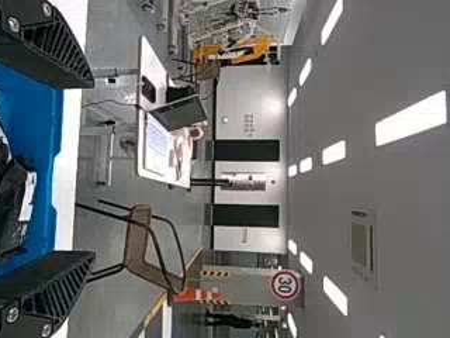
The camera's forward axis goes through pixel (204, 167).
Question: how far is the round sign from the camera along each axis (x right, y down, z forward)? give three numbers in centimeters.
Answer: [124.9, 179.8, 465.5]

